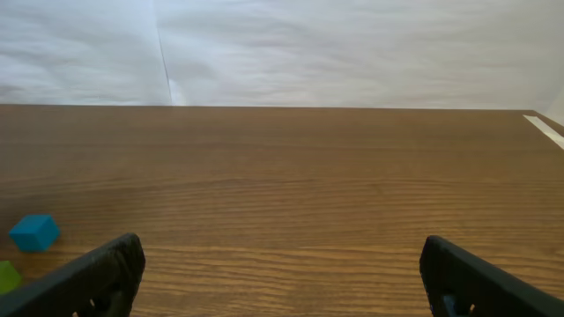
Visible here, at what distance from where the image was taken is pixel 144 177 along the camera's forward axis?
41.8 centimetres

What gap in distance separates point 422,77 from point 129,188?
0.58m

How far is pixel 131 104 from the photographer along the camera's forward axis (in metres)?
0.64

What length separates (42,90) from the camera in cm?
62.2

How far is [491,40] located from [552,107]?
9.29 inches

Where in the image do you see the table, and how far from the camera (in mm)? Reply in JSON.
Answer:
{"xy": [335, 177], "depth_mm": 424}

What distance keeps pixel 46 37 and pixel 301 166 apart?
56.3 centimetres

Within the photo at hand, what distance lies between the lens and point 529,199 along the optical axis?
1.268 feet

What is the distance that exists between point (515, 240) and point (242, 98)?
1.691 ft

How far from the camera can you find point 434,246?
8.9 centimetres

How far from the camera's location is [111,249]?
0.09 meters

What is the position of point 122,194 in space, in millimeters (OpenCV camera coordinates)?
(-213, 44, 386)

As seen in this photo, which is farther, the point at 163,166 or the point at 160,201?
the point at 163,166

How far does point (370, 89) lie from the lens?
61.5cm

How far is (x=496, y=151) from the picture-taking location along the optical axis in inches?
19.41

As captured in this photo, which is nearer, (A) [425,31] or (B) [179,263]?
(B) [179,263]

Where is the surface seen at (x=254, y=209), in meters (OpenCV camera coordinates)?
(-0.033, 0.060, 0.366)

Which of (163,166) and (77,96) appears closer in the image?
(163,166)
